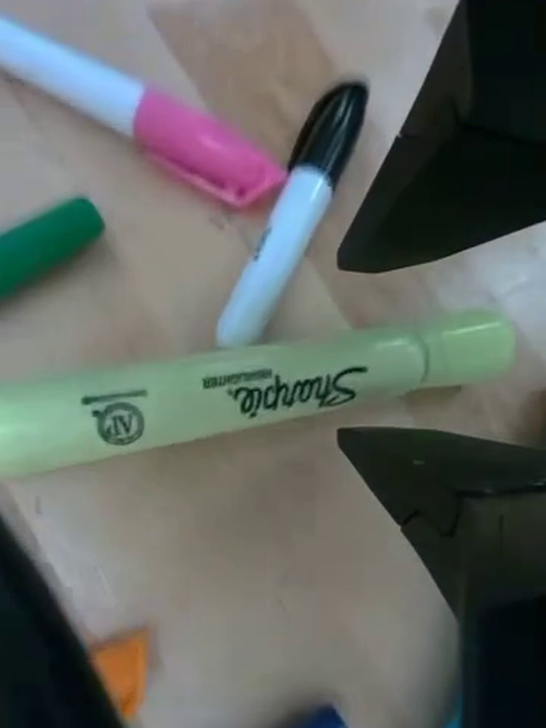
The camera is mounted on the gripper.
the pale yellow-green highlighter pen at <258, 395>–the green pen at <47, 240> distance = 2.2 inches
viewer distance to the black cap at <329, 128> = 5.2 inches
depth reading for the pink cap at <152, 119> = 4.7 inches
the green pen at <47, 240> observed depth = 4.1 inches
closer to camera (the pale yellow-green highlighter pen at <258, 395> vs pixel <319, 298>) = The pale yellow-green highlighter pen at <258, 395>
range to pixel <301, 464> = 4.5 inches
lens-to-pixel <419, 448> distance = 3.1 inches
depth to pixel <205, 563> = 4.0 inches
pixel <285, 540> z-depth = 4.2 inches
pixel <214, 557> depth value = 4.0 inches
